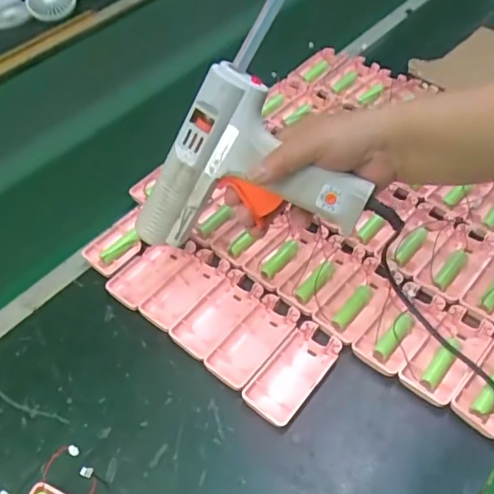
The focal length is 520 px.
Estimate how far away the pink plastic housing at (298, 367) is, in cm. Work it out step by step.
Opposite edges: (333, 336), (266, 420)
Physical span ≈ 9.5 cm
Apparent span = √((333 − 266)² + (420 − 336)²) = 107 px
Depth = focal length × physical span ÷ apparent span = 520 × 9.5 ÷ 107 = 46.2 cm
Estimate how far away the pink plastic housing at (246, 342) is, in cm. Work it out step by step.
Opposite edges: (294, 307), (223, 382)
Physical span ≈ 9.5 cm
Apparent span = √((294 − 223)² + (382 − 307)²) = 103 px
Depth = focal length × physical span ÷ apparent span = 520 × 9.5 ÷ 103 = 48.0 cm
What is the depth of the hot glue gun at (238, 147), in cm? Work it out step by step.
Opposite edges: (150, 190), (373, 189)
Physical span ≈ 19.1 cm
Apparent span = √((373 − 150)² + (190 − 189)²) = 223 px
Depth = focal length × physical span ÷ apparent span = 520 × 19.1 ÷ 223 = 44.5 cm
